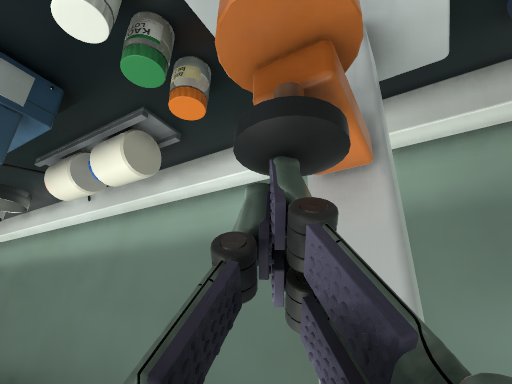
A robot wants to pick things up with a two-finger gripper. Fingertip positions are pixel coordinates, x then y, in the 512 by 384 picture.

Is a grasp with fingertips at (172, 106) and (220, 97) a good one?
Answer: Yes

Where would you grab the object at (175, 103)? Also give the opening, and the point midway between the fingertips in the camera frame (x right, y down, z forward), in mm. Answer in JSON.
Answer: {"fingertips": [[163, 86], [215, 98]], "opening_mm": 78, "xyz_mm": [-100, -150, 440]}

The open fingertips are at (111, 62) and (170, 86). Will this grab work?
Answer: No

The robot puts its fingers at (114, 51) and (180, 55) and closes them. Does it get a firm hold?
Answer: Yes

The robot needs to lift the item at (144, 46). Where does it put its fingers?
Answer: [[115, 42], [177, 66]]

